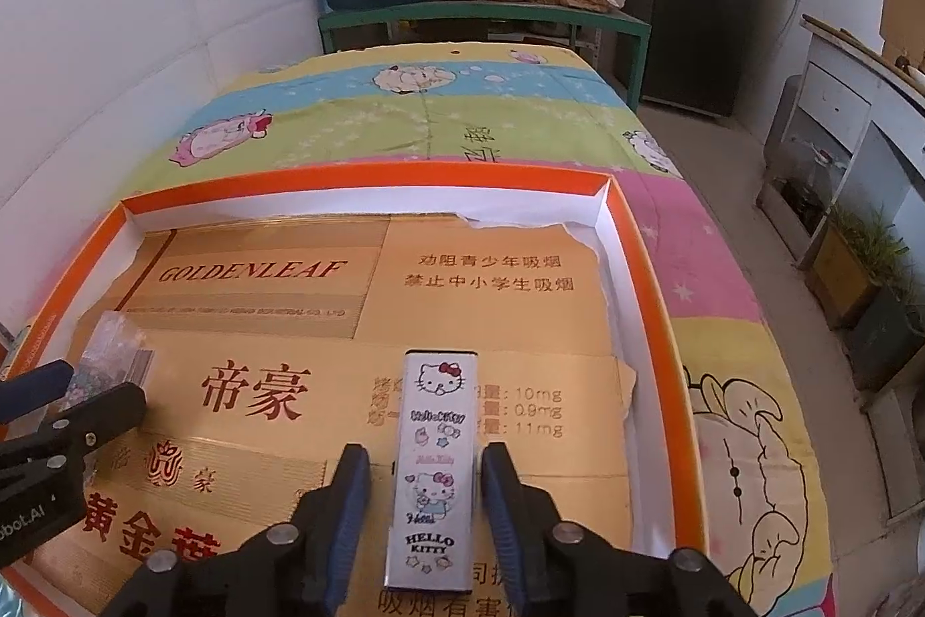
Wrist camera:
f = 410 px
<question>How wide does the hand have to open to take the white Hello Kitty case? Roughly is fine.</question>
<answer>24 millimetres</answer>
